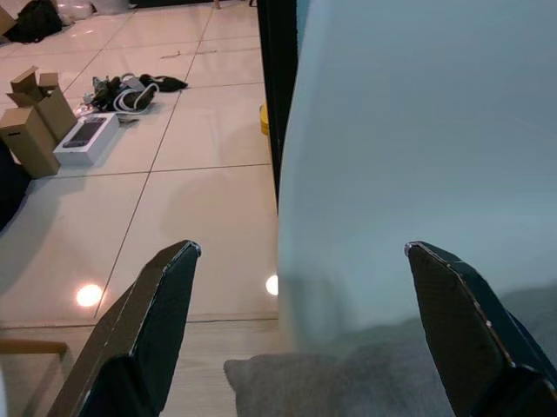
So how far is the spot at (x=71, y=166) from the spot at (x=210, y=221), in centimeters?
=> 61.8 centimeters
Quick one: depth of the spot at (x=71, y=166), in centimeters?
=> 123.0 centimeters
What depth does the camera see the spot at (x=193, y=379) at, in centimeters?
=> 69.7 centimeters
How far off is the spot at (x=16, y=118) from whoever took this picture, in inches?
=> 43.4 inches
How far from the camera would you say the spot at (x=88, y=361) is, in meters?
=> 0.064 meters
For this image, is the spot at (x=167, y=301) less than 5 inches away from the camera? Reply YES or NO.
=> YES
